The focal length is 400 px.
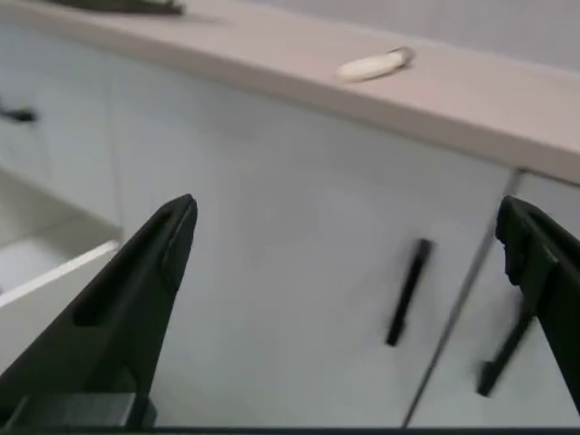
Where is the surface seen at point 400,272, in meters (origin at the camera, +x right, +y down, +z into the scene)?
(0.091, 0.046, 0.321)

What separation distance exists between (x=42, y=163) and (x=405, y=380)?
52.8 cm

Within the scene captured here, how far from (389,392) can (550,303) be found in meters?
0.33

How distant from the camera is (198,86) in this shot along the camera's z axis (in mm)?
353

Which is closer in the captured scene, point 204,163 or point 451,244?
point 451,244

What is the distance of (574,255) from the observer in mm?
89

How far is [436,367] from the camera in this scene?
1.133 ft

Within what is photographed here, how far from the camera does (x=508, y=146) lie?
0.770 ft

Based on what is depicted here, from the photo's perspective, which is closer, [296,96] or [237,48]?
[296,96]

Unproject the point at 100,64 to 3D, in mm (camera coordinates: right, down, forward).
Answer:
(-191, -155, 411)

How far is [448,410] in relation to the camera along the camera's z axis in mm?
355

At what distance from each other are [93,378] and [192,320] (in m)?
0.46

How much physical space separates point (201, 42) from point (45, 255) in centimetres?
55.1

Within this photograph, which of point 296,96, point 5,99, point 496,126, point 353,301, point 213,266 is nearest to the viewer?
point 496,126

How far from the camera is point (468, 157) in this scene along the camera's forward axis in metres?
0.26

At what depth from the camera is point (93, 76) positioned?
0.43m

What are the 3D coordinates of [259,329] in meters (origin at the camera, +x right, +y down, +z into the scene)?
(-0.035, 0.126, 0.446)

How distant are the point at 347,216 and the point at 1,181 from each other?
2.129ft

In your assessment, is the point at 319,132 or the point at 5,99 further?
the point at 5,99

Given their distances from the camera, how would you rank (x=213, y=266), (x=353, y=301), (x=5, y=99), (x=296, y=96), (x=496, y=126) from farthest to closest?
(x=5, y=99), (x=213, y=266), (x=353, y=301), (x=296, y=96), (x=496, y=126)

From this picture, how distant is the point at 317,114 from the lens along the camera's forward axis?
30.1 centimetres

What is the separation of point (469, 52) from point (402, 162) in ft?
2.07

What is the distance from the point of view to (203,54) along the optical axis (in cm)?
32.6
